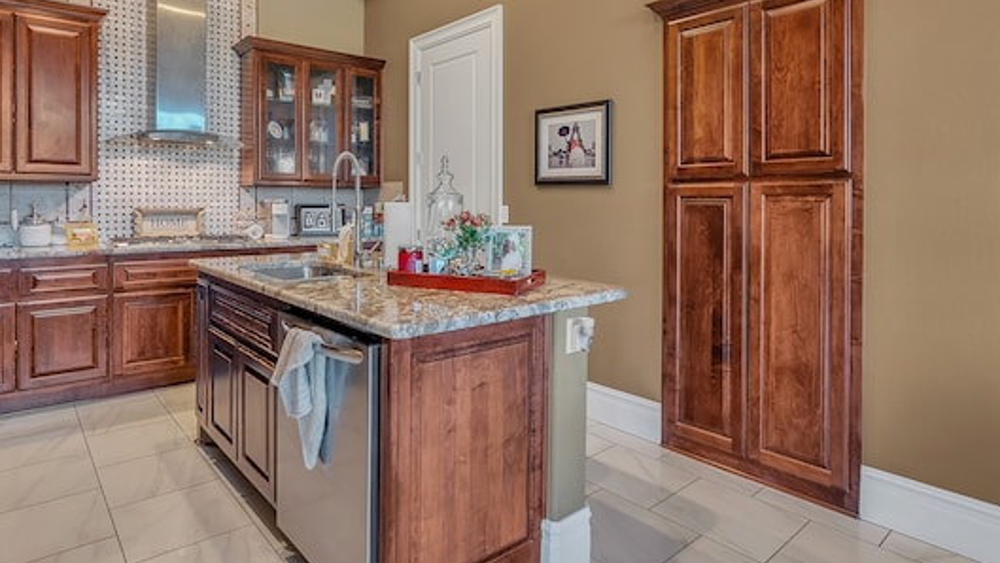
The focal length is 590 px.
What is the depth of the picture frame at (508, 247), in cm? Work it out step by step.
Endpoints: (508, 224), (508, 277)
Physical size ≈ 19.0 cm
Size in pixels = 277 - 224 = 53 px
Distance from the camera = focal length × physical size / size in pixels = 590 × 19.0 / 53 = 211.5 cm
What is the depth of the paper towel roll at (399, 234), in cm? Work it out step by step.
Endpoints: (395, 201), (395, 267)
Physical size ≈ 28.3 cm
Size in pixels = 267 - 201 = 66 px
Distance from the camera = focal length × physical size / size in pixels = 590 × 28.3 / 66 = 253.0 cm
